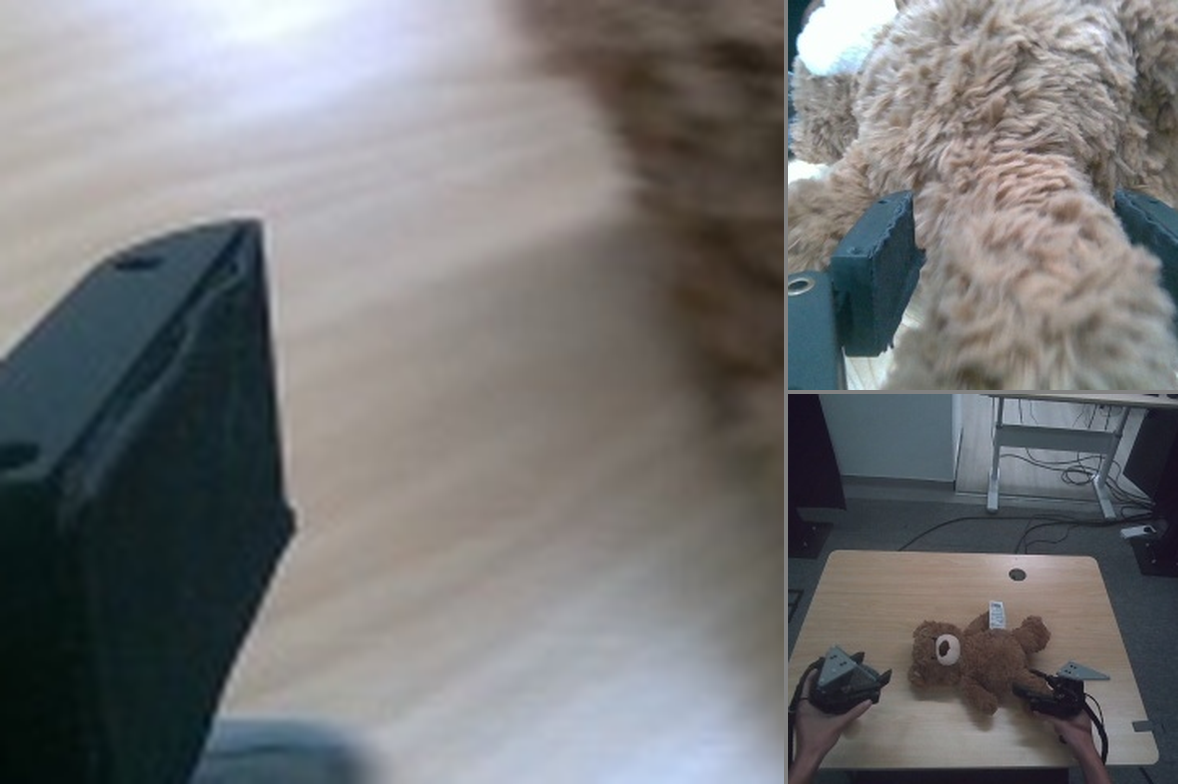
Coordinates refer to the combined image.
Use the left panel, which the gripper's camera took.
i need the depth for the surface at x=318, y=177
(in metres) Estimated at 0.309 metres.
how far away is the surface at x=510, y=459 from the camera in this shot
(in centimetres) The surface at x=510, y=459 sits about 25.6 centimetres away.
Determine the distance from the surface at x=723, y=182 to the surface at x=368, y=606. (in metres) Best guess: 0.092 metres.
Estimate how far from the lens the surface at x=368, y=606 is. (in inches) Depth: 9.5 inches.
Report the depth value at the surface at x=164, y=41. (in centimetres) 34.5 centimetres or so.
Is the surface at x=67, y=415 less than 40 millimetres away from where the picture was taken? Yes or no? no
